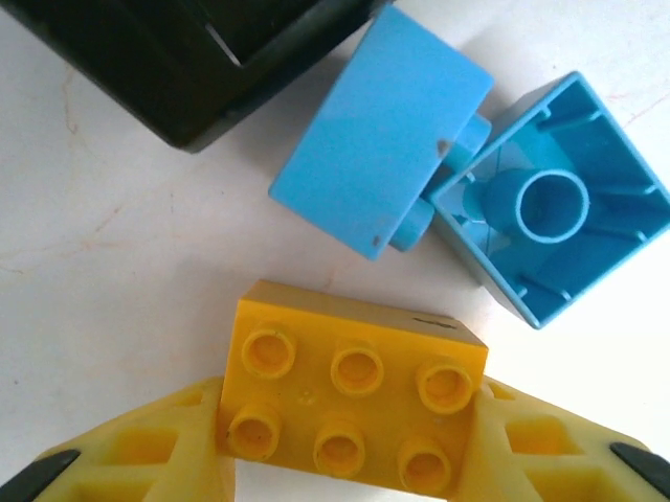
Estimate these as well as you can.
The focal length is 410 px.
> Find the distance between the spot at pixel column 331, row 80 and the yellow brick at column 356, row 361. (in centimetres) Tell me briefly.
It comes to 5.8 cm.
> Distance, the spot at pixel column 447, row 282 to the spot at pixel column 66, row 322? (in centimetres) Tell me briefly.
Looks like 8.9 cm.
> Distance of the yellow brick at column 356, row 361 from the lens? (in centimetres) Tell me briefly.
It's about 7.4 cm away.
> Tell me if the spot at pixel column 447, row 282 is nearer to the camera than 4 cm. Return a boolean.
false
